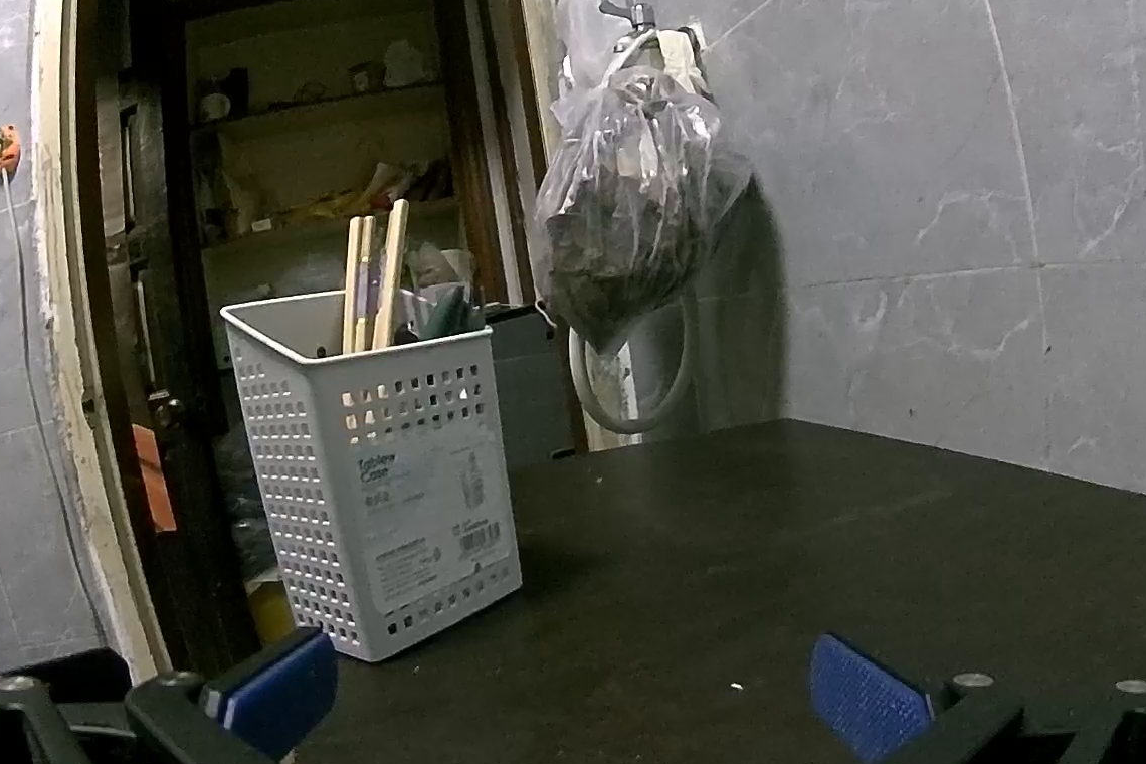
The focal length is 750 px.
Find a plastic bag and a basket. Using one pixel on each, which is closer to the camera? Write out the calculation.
Plastic bag: at (639, 190), depth ≈ 68.0 cm
Basket: at (382, 470), depth ≈ 32.8 cm
Comparison: 32.8 < 68.0
Closer: basket
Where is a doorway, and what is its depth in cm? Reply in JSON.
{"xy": [299, 40], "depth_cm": 197.1}
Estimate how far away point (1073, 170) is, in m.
0.375
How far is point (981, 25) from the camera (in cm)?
40.5
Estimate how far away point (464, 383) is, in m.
0.370
